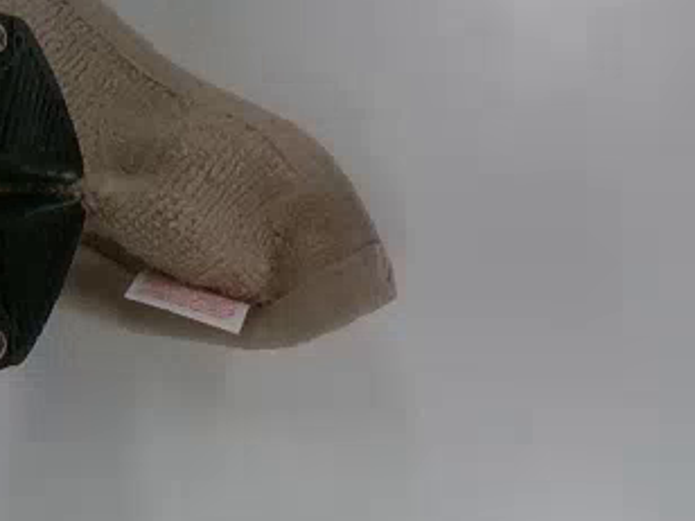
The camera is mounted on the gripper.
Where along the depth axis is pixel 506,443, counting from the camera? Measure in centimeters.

Approximately 25.5 cm.

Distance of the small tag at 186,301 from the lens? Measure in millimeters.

Close to 230 mm.

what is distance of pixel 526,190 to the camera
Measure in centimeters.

The depth is 27.4 cm.

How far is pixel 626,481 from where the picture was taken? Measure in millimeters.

About 267 mm from the camera.

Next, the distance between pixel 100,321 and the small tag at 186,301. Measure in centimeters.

2.2 cm

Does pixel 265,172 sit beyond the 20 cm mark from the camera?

Yes.

